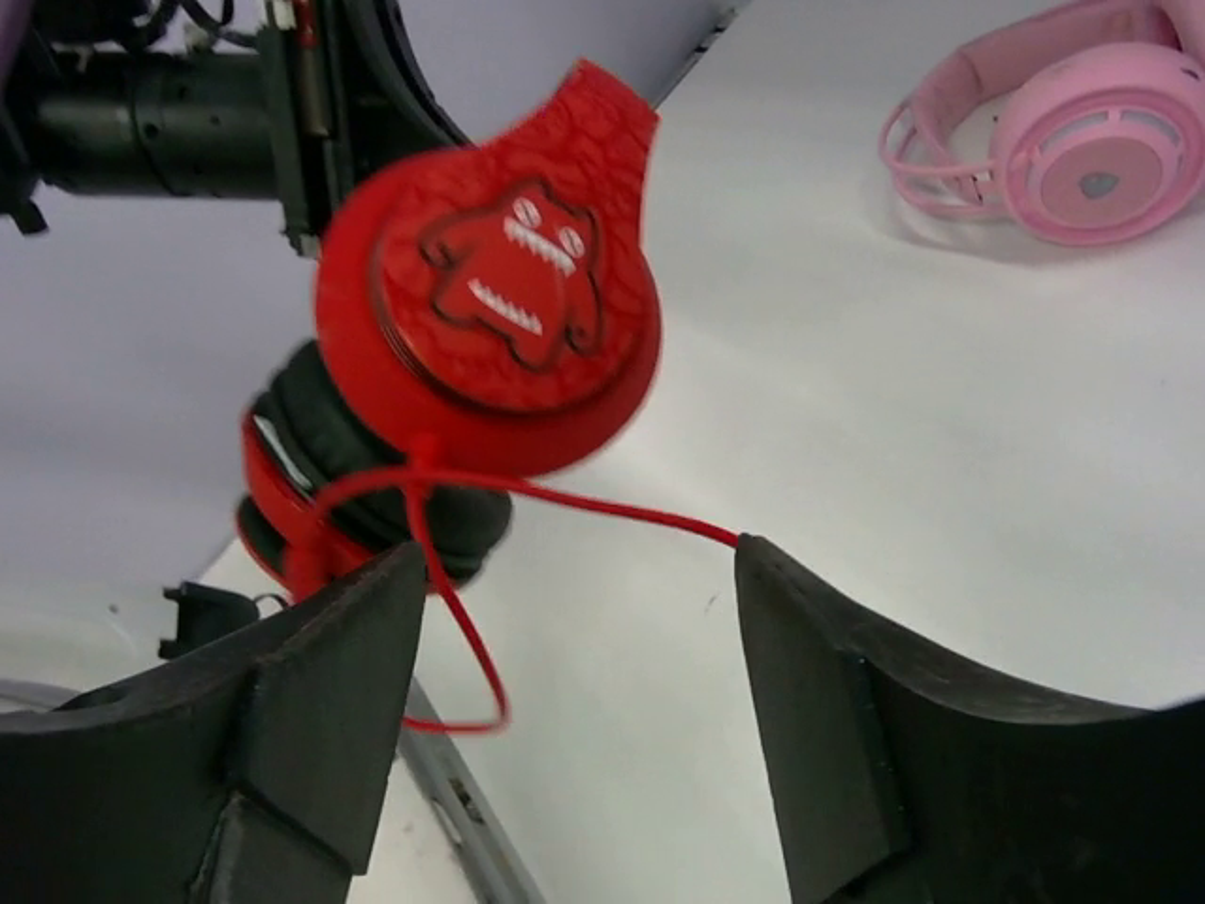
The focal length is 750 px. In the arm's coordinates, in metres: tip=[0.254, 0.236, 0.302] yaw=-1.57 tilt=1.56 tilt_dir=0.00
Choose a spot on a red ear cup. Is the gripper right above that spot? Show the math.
Red ear cup: at (492, 311)
Going straight down, the gripper lands at: (914, 830)
Gap right in the image ≈ -0.005 m
Gap up in the image ≈ 0.048 m
Image right, in the arm's axes = (cos(yaw), sin(yaw)) = (cos(-1.57), sin(-1.57)) = (0.001, -1.000)
Image up, in the arm's axes = (-sin(yaw), cos(yaw)) = (1.000, 0.001)
Move = gap right × image right + gap up × image up = -0.005 × (0.001, -1.000) + 0.048 × (1.000, 0.001) = (0.048, 0.005) m
Goal = tip + move = (0.254, 0.236) + (0.048, 0.005) = (0.302, 0.241) m
Distance to move = √(0.048² + 0.005²) = 0.048 m
Lined up (within 0.02 m)? 0.048 ≥ 0.02, so no
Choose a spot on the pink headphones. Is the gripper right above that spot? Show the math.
Pink headphones: at (1098, 136)
Going straight down, the gripper lands at: (914, 830)
Gap right in the image ≈ 0.186 m
Gap up in the image ≈ 0.270 m
Image right, in the arm's axes = (cos(yaw), sin(yaw)) = (cos(-1.57), sin(-1.57)) = (0.001, -1.000)
Image up, in the arm's axes = (-sin(yaw), cos(yaw)) = (1.000, 0.001)
Move = gap right × image right + gap up × image up = 0.186 × (0.001, -1.000) + 0.270 × (1.000, 0.001) = (0.270, -0.186) m
Goal = tip + move = (0.254, 0.236) + (0.270, -0.186) = (0.524, 0.050) m
Distance to move = √(0.270² + (-0.186)²) = 0.328 m
Lined up (within 0.02 m)? 0.328 ≥ 0.02, so no
